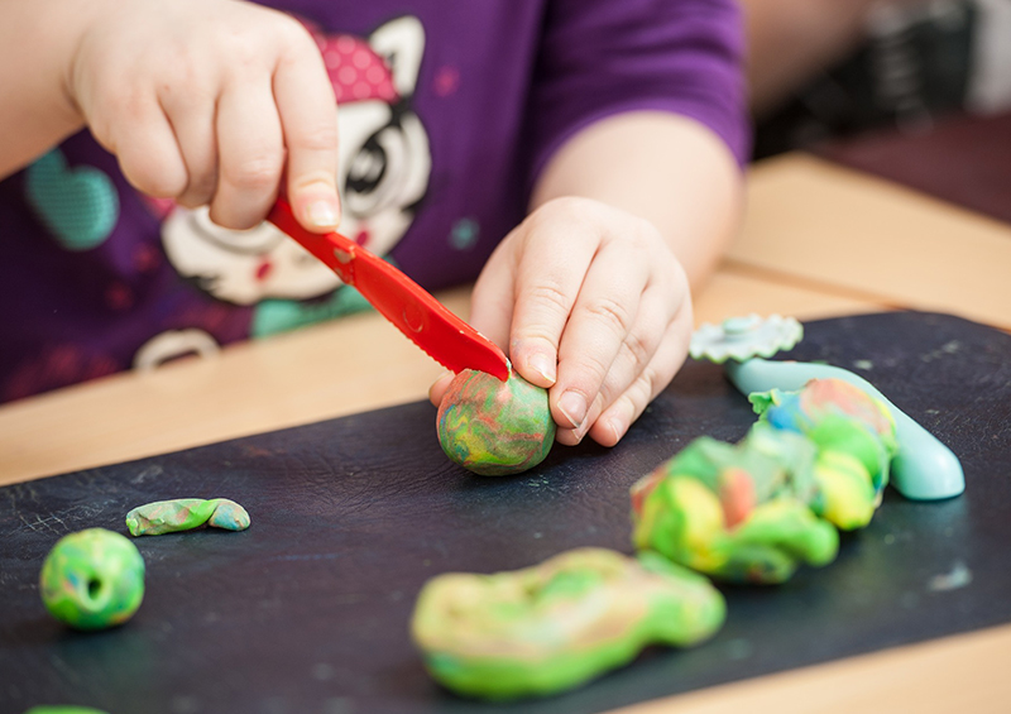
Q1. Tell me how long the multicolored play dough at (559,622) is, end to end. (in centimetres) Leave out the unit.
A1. 7.2

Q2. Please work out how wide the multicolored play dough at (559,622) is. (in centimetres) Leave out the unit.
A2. 3.0

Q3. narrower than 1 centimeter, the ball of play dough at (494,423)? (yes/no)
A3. no

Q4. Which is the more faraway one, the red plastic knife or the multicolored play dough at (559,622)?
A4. red plastic knife

